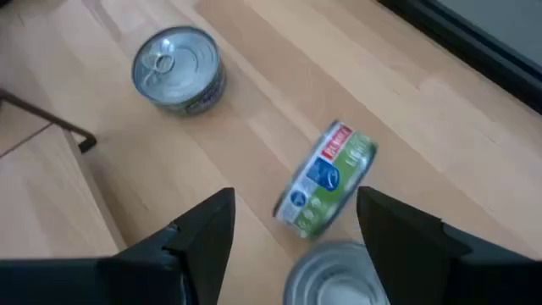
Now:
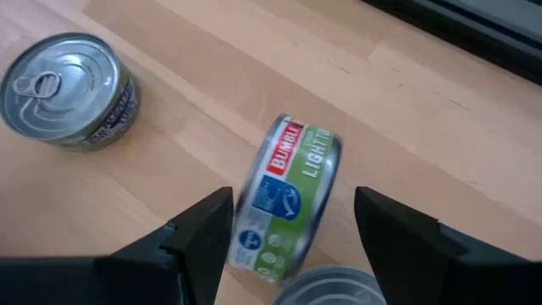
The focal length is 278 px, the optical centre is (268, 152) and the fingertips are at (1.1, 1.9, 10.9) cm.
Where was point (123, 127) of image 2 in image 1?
[210, 104]
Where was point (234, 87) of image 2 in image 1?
[302, 90]
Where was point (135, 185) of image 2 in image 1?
[211, 151]
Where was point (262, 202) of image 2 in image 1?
[313, 174]
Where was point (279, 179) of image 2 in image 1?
[328, 162]
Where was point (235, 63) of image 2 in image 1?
[307, 71]
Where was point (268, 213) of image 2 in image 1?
[315, 183]
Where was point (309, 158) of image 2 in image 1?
[352, 153]
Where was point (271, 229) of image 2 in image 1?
[315, 194]
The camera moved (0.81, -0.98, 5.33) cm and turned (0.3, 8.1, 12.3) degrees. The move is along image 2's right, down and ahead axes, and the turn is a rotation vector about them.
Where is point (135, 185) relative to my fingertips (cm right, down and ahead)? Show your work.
Same point in image 1: (211, 151)
Lens distortion: small
With the camera's turn undone = (211, 151) rotated by (-0.3, -8.1, -12.3) degrees = (170, 169)
Parallax in x = 170 - 135 = 35 px
Pixels from centre = 170 - 268 = -98 px
Depth = (focal length · move right - pixels from centre · move ahead) / parallax = (278 · 0.81 - (-98) · 5.33) / 35 = (225.18 - (-522.34)) / 35 = 747.52 / 35 = 21.4 cm
Right of the camera = (x - centre x) · depth / focal length = (135 - 268) · 21.4 / 278 = -10.2 cm
Down from the camera = (y - centre y) · depth / focal length = (185 - 152) · 21.4 / 278 = 2.5 cm
Offset = (right, down, depth) - fingertips = (-10.2, 2.5, 21.4) - (1.1, 1.9, 10.9) = (-11.3, 0.6, 10.5) cm
Between the fingers? no
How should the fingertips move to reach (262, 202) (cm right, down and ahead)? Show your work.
Same point in image 1: (313, 174)
Lens distortion: small
With the camera's turn undone = (313, 174) rotated by (-0.3, -8.1, -12.3) degrees = (277, 169)
Parallax in y = 169 - 202 = -33 px
Pixels from centre = 169 - 152 = 17 px
Depth = (focal length · move down - pixels from centre · move ahead) / parallax = (278 · (-0.98) - 17 · 5.33) / (-33) = (-272.44 - 90.61) / (-33) = -363.05 / (-33) = 11.0 cm
Right of the camera = (x - centre x) · depth / focal length = (262 - 268) · 11.0 / 278 = -0.2 cm
Down from the camera = (y - centre y) · depth / focal length = (202 - 152) · 11.0 / 278 = 2.0 cm
Offset = (right, down, depth) - fingertips = (-0.2, 2.0, 11.0) - (1.1, 1.9, 10.9) = (-1.3, 0.1, 0.1) cm
Between the fingers? yes
